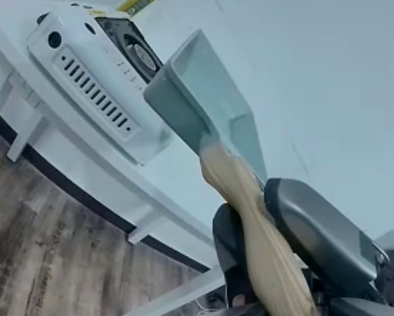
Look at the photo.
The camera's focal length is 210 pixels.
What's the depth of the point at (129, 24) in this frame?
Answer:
The point at (129, 24) sits about 54.6 cm away.
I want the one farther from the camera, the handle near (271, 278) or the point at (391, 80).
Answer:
The point at (391, 80) is further.
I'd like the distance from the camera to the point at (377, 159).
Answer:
112.5 cm or so.
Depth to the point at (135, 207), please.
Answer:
Maybe 128.0 cm.
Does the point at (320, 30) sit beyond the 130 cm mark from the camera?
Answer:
no
